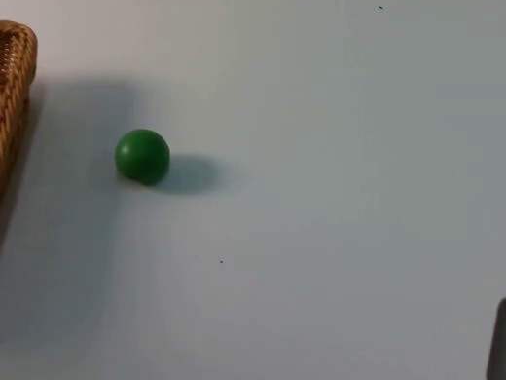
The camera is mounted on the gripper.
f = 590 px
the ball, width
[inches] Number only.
1.6
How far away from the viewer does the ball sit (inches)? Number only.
18.2
